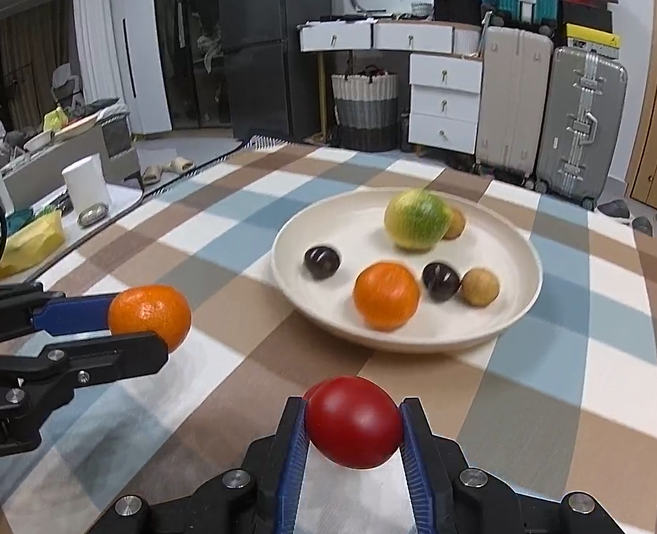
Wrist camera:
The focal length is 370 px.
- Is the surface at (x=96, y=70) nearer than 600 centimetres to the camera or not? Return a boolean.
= True
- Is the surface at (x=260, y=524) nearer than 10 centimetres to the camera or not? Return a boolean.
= True
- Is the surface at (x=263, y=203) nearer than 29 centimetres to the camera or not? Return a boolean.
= False
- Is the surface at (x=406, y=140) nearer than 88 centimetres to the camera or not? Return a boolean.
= False
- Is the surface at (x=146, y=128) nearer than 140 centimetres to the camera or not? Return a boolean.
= False
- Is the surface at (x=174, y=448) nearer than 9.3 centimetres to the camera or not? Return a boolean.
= False
